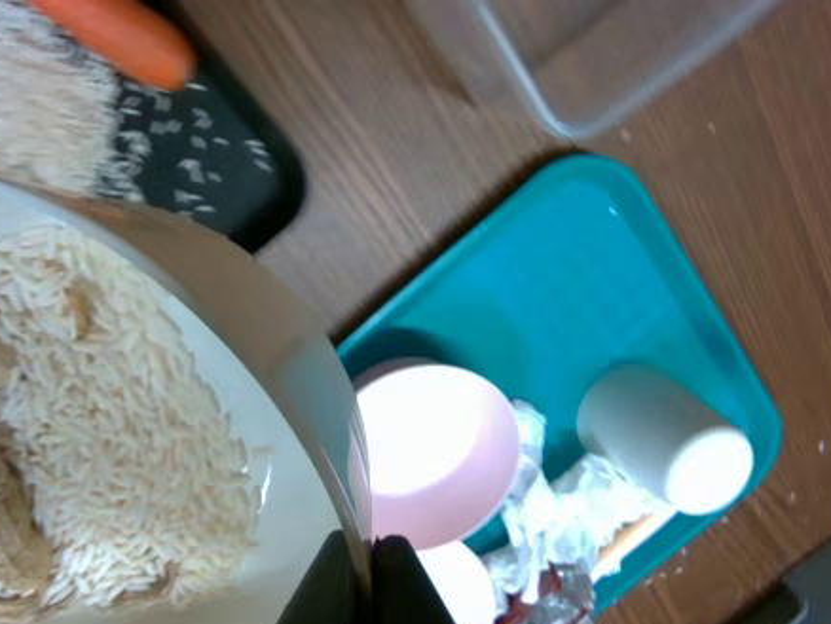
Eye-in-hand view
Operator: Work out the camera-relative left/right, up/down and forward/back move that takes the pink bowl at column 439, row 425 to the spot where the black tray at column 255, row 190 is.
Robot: 104 mm to the left, 132 mm up and 61 mm back
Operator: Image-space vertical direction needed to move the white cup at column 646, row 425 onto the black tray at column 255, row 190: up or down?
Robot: Up
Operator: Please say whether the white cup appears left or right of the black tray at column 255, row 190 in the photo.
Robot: Right
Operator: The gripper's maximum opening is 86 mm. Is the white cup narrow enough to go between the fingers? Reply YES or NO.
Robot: YES
